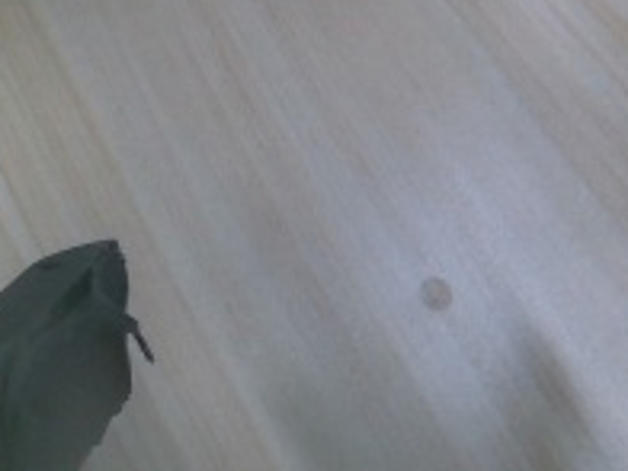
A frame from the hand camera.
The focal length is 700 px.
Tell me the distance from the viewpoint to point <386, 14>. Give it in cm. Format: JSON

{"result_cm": 15.6}

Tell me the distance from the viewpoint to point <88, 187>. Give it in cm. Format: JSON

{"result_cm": 14.7}

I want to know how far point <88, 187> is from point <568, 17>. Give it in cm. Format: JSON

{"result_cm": 11.1}

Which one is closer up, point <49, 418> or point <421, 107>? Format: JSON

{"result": "point <49, 418>"}

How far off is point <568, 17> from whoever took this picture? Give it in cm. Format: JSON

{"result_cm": 15.3}

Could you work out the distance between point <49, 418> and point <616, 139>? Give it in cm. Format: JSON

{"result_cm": 12.0}

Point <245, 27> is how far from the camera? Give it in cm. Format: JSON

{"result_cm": 15.8}

